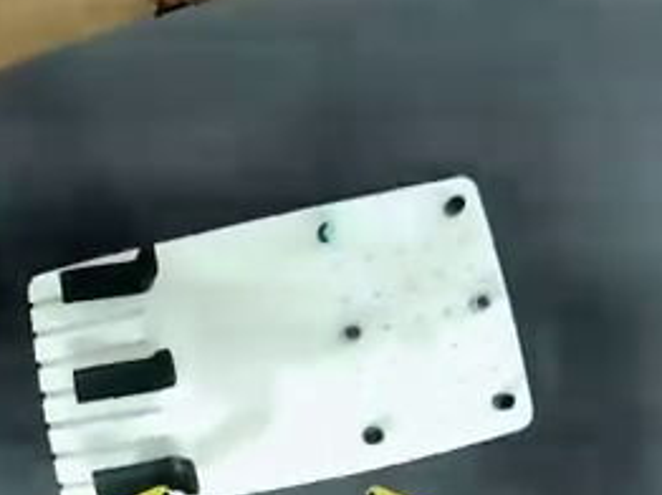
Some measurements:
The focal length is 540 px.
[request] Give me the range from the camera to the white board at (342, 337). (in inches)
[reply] About 12.3 in
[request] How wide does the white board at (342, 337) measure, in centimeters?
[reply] About 15.9 cm
